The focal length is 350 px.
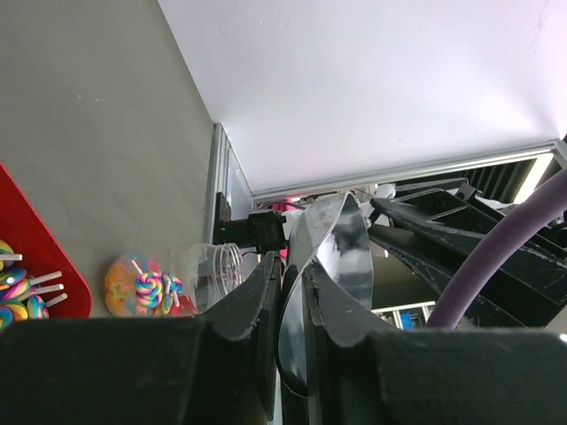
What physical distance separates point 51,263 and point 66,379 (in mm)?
236

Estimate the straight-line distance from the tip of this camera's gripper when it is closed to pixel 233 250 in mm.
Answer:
234

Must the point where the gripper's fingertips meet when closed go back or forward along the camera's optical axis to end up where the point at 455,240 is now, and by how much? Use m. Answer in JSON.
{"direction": "forward", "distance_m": 0.060}

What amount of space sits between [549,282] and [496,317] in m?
0.036

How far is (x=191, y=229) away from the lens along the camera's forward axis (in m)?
0.595

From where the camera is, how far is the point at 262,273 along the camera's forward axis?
113 millimetres

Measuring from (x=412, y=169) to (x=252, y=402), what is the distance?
1058 mm

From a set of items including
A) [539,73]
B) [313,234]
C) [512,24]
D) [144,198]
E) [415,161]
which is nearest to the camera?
[313,234]

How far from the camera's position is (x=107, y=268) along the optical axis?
0.353m

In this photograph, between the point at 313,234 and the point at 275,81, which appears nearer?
the point at 313,234

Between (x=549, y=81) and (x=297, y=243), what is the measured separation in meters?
0.989

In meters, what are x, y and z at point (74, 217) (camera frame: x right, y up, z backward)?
(-0.198, -0.004, -0.318)

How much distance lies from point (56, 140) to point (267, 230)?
41.5 cm

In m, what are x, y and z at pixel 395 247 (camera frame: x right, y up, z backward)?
(0.067, -0.022, -0.217)

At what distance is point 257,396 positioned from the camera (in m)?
0.068

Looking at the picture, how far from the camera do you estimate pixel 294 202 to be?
1.101 metres

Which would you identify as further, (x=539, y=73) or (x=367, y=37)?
(x=539, y=73)

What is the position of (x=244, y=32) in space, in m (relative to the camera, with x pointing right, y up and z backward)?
(-0.086, 0.358, -0.681)

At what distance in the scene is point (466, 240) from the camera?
0.689ft

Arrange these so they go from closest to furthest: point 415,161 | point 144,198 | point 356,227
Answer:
1. point 356,227
2. point 144,198
3. point 415,161

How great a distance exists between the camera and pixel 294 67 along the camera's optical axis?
2.467 ft

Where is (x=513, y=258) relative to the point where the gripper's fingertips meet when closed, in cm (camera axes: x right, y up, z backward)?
(13.5, -0.9, -5.7)

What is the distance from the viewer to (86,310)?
0.772ft

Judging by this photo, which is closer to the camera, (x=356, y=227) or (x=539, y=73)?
(x=356, y=227)

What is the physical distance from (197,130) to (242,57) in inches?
7.22

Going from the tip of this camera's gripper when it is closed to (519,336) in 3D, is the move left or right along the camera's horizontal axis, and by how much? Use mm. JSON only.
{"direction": "right", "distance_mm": 21}

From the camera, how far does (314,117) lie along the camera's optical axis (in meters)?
0.866
